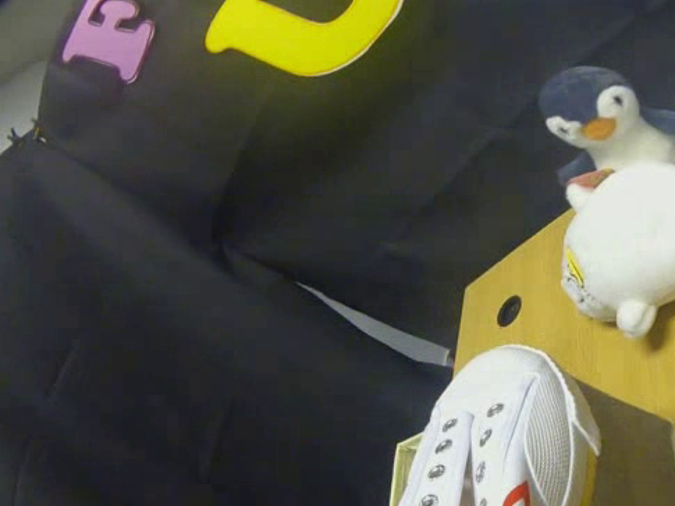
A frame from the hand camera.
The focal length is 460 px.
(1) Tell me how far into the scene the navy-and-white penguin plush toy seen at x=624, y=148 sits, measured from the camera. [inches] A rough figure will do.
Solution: The camera is 16 in from the navy-and-white penguin plush toy seen at x=624, y=148.
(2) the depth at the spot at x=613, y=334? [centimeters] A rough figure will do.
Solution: Depth: 42 cm.
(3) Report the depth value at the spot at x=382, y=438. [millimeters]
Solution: The depth is 929 mm.
